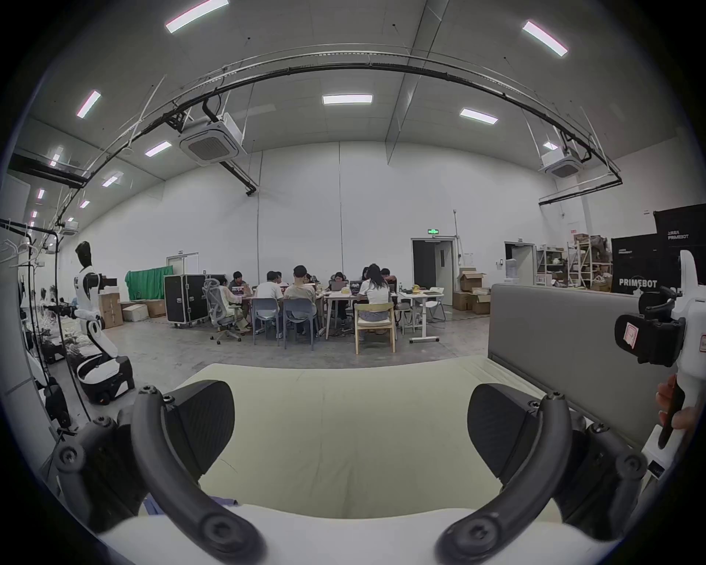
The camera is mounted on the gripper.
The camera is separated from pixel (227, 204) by 582.7 cm.
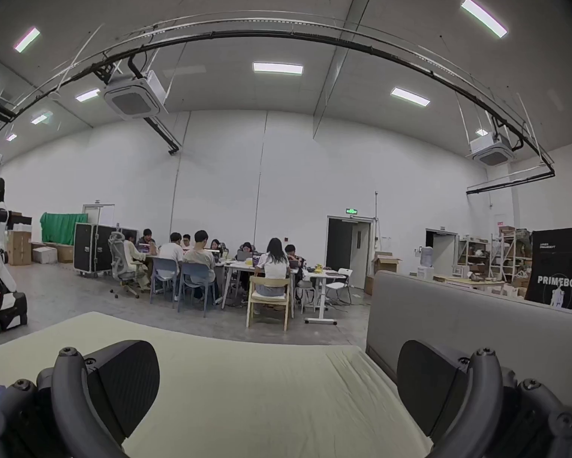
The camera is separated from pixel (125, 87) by 217.5 cm.
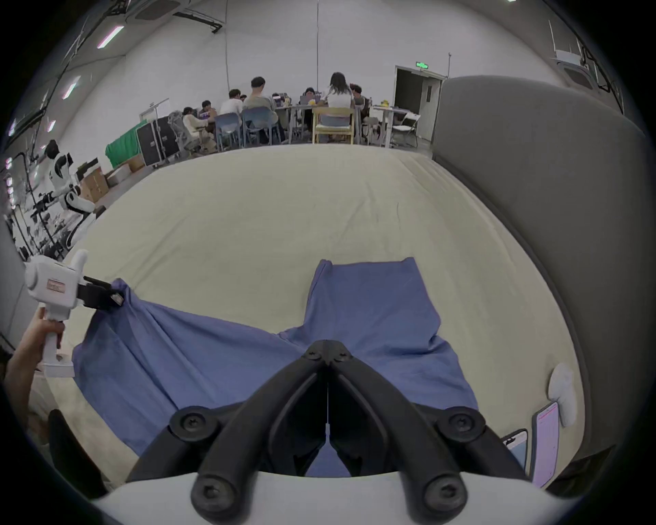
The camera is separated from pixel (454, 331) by 23.1 cm.
